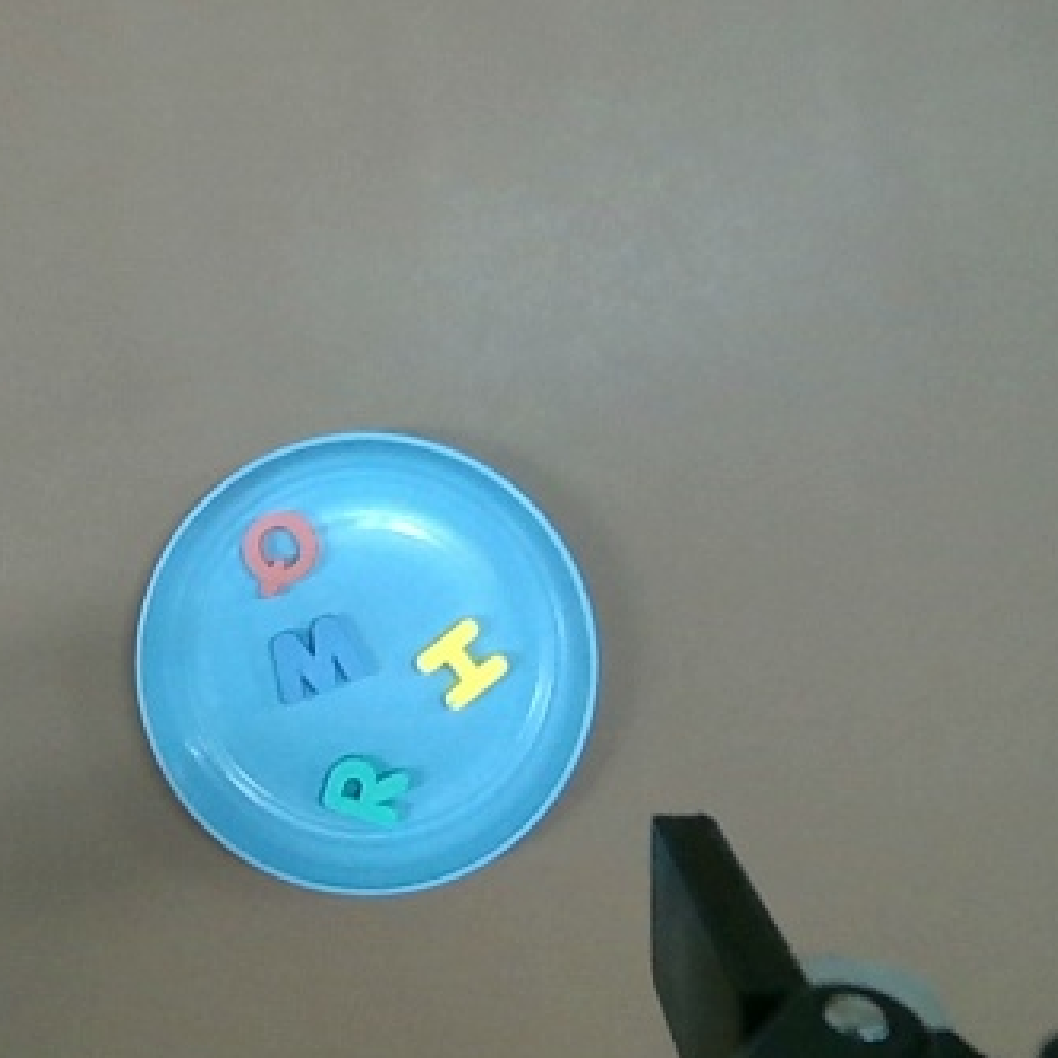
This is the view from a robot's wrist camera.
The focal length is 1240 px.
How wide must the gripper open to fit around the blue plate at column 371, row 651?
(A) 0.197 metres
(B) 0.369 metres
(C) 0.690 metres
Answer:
(A) 0.197 metres
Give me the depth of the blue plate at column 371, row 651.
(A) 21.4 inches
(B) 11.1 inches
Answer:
(A) 21.4 inches
